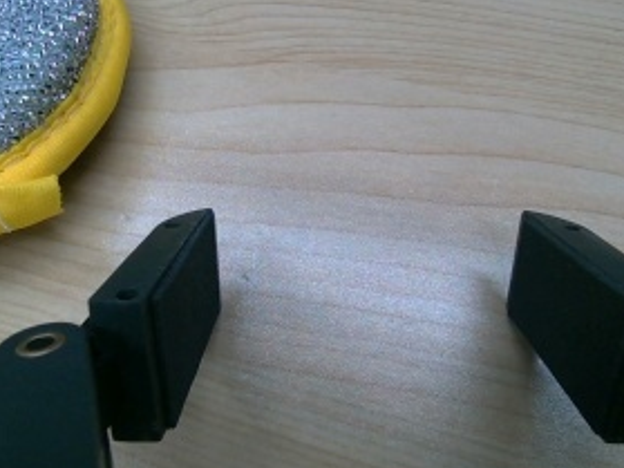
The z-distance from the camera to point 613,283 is 6.6 centimeters.
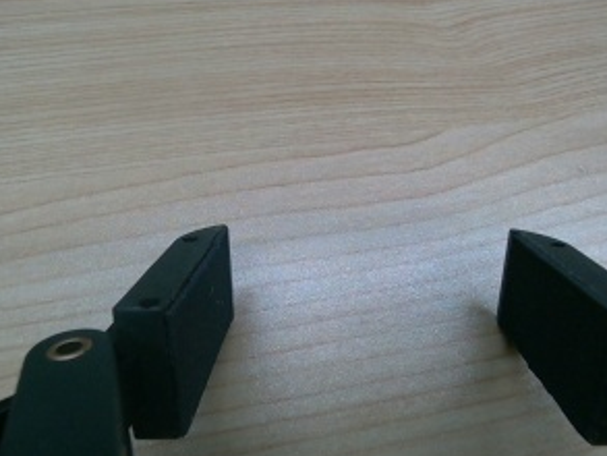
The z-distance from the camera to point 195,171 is 13.3 centimeters.
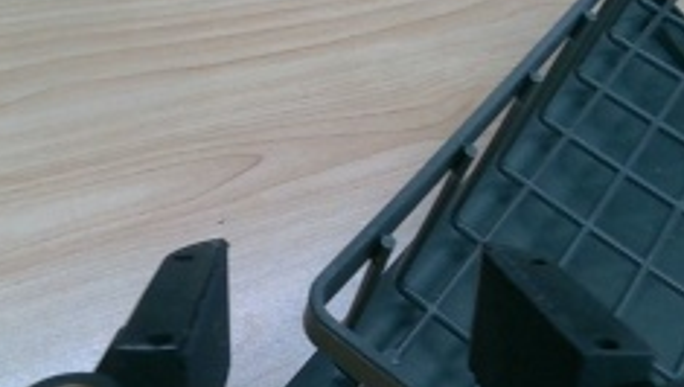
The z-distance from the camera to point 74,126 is 23.0 centimeters.
